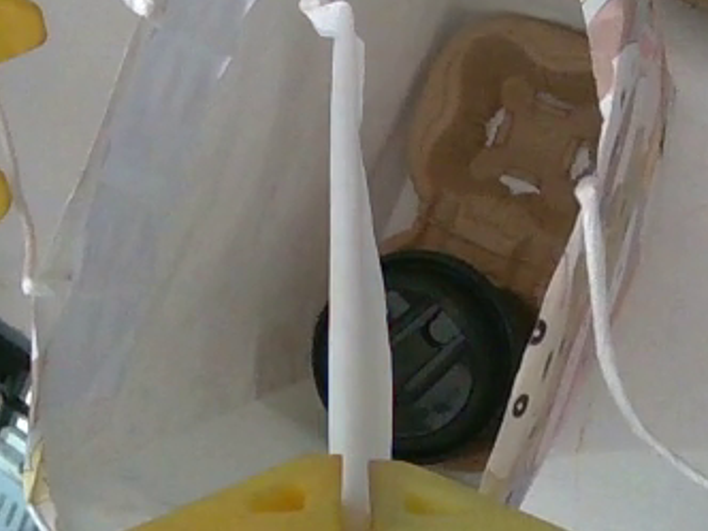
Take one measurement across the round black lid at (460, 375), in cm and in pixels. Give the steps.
True size ≈ 7.6 cm
Edge pixels: (453, 259), (465, 446)
Size in pixels = √((465 - 453)² + (446 - 259)²) = 187 px
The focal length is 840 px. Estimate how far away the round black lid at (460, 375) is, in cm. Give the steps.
Distance from the camera = focal length × true size / size in pixels = 840 × 7.6 / 187 = 34.1 cm
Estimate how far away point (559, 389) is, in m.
0.209
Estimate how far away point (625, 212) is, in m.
0.248
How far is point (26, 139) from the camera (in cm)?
55.9
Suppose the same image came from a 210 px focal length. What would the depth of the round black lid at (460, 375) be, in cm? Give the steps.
Distance from the camera = focal length × true size / size in pixels = 210 × 7.6 / 187 = 8.5 cm
